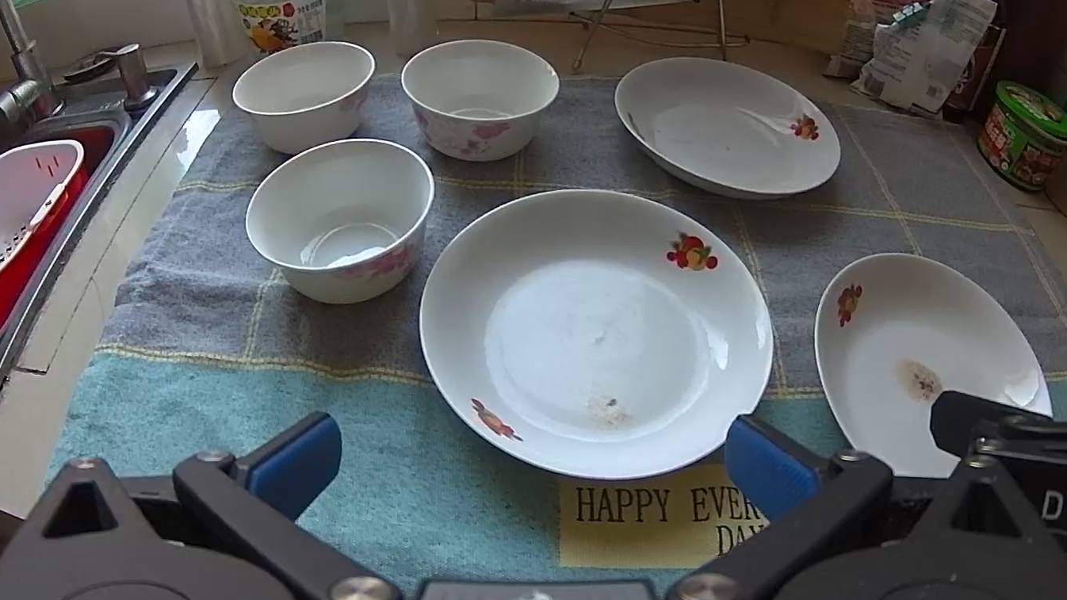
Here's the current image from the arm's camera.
Quick check: width of the round white plate at (x=591, y=331)?
1. 139.8 centimeters
2. 18.0 centimeters
3. 35.6 centimeters
4. 70.5 centimeters
Answer: 2
Distance, the round white plate at (x=591, y=331) to the big white plate at (x=732, y=131)?
1. 44.3 centimeters
2. 23.9 centimeters
Answer: 2
What's the range from the camera to the big white plate at (x=732, y=131)?
1. 45.6 centimeters
2. 86.5 centimeters
3. 24.0 centimeters
Answer: 1
